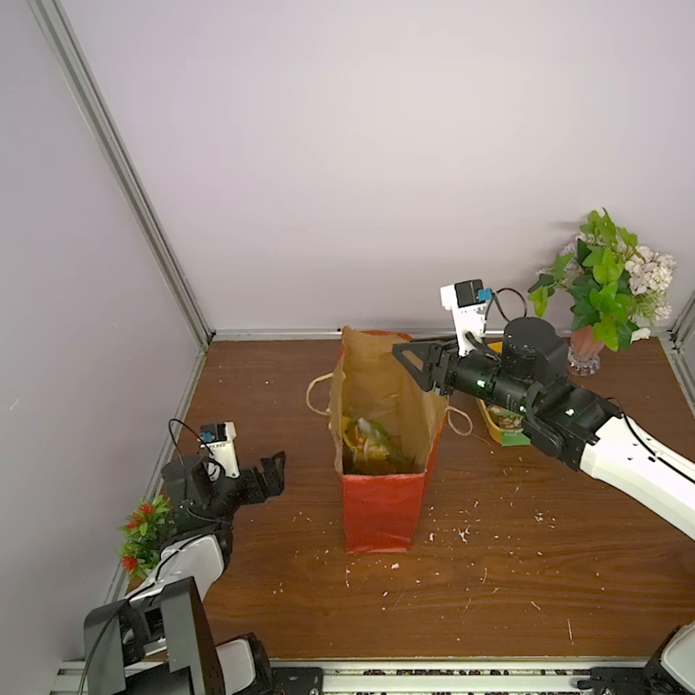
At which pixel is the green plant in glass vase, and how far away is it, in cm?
(606, 273), 88.8 cm
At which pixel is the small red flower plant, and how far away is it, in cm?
(149, 526), 75.7 cm
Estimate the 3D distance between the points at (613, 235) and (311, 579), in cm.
82.7
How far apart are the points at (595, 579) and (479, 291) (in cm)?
56.7
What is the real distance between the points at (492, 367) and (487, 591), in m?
0.446
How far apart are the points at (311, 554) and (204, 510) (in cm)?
26.3
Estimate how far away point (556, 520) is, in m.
0.927
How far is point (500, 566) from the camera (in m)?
0.876
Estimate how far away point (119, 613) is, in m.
0.443
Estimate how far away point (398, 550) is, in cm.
89.0
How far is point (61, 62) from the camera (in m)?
0.781
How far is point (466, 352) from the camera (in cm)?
63.3
